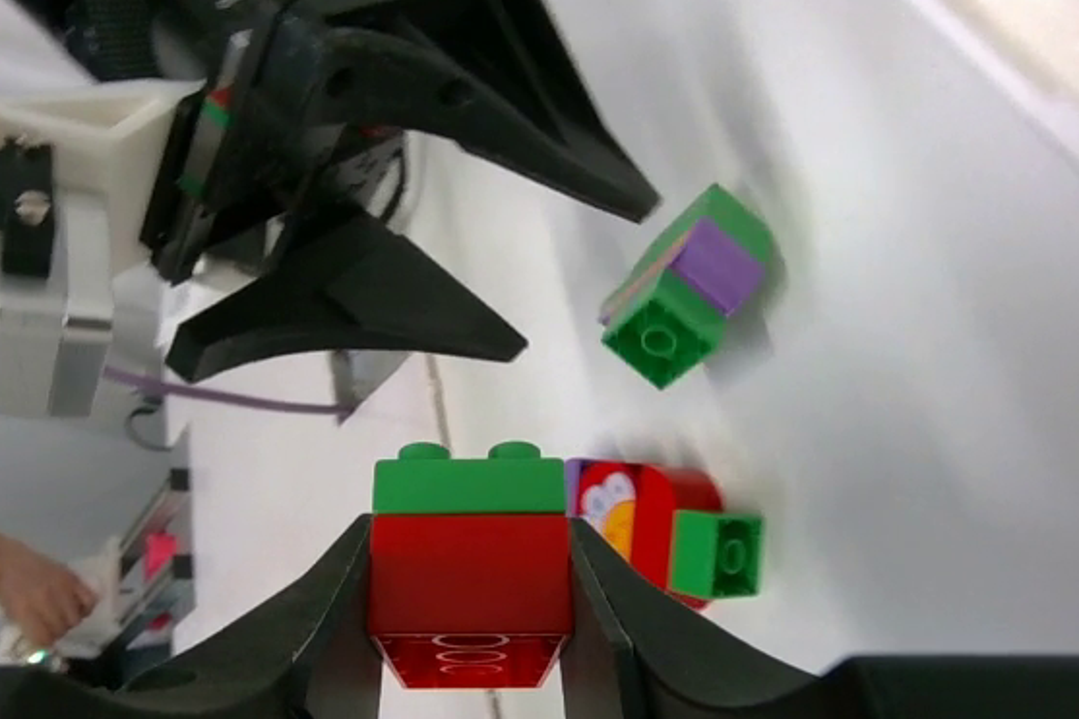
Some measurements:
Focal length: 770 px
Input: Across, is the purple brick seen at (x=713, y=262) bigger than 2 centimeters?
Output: yes
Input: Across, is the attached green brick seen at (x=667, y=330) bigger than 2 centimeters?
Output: yes
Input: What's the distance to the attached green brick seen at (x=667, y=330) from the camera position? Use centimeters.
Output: 28.7
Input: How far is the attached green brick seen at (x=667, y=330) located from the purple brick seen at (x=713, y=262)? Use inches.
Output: 1.2
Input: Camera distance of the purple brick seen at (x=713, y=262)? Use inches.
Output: 11.2
